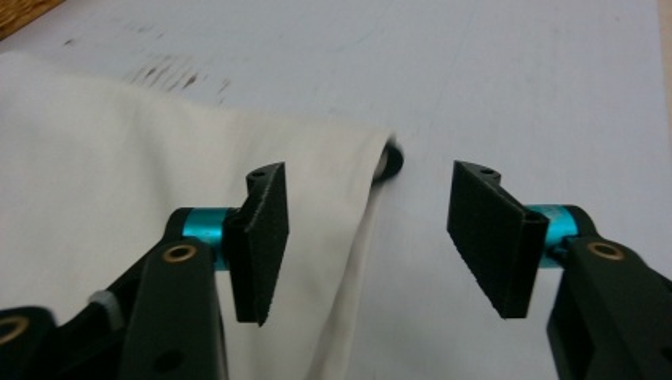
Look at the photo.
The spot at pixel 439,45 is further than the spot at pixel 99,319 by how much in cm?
20cm
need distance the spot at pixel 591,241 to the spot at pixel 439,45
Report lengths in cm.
22cm
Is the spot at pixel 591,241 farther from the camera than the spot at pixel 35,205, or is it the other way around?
the spot at pixel 35,205
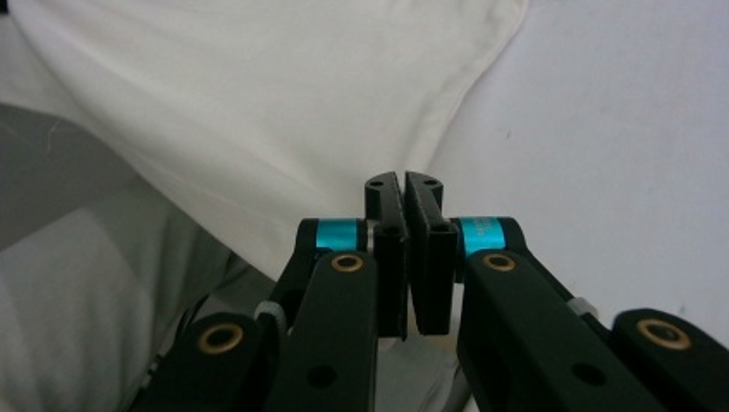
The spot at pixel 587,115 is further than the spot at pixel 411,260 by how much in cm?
10cm
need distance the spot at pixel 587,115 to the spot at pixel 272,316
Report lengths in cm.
19cm
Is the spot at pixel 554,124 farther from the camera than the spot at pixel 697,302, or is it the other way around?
the spot at pixel 554,124
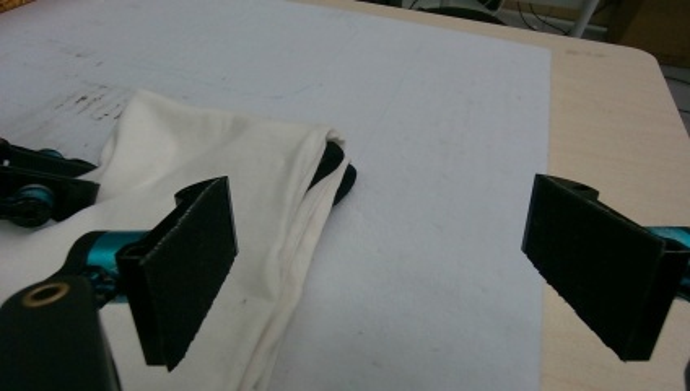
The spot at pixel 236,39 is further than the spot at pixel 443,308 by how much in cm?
19cm
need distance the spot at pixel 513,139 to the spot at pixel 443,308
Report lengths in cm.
15cm
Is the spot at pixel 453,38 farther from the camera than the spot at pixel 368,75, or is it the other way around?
the spot at pixel 453,38
